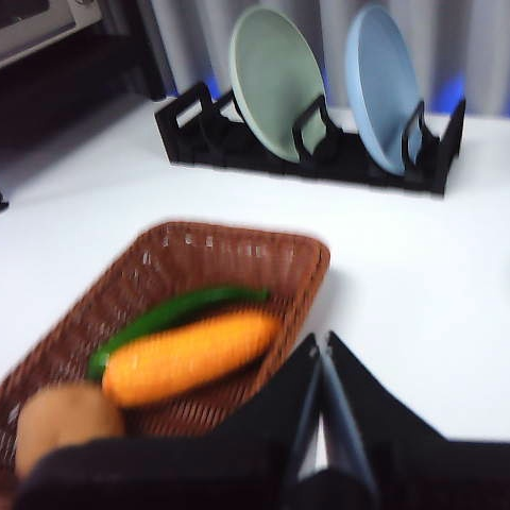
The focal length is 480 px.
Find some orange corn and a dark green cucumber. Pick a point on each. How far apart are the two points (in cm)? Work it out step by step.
Orange corn: at (160, 366), depth ~ 35.7 cm
Dark green cucumber: at (166, 316), depth ~ 41.9 cm
Offset in the image plane ~ 3.3 cm
Depth offset = 41.9 - 35.7 = 6.2 cm
Straight-line distance = sqrt(offset in the image plane**2 + depth offset**2) = sqrt(3.3**2 + 6.2**2) = 7.0 cm
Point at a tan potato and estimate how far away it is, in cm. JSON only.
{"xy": [71, 413], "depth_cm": 32.2}
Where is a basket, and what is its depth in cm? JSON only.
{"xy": [175, 259], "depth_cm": 49.0}
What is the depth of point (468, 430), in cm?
36.0
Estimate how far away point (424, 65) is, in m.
0.714
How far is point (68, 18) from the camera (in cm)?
75.6
